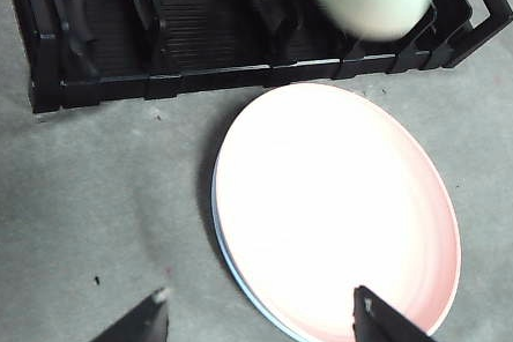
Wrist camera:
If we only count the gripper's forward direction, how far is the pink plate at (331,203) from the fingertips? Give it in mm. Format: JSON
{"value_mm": 269}
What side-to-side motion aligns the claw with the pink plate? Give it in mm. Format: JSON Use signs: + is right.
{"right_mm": 53}
